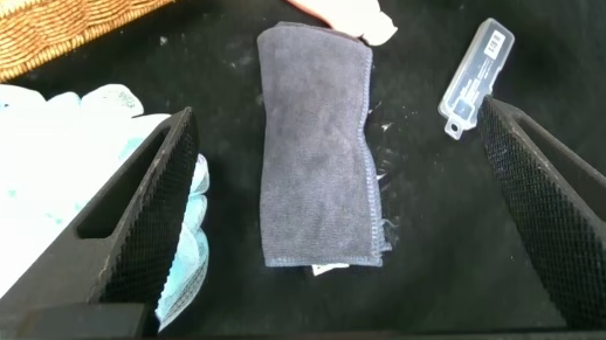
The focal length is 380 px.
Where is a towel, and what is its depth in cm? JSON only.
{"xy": [315, 141], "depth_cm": 27.3}
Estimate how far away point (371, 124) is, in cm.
32.0
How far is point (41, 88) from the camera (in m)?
0.26
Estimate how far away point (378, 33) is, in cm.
32.9
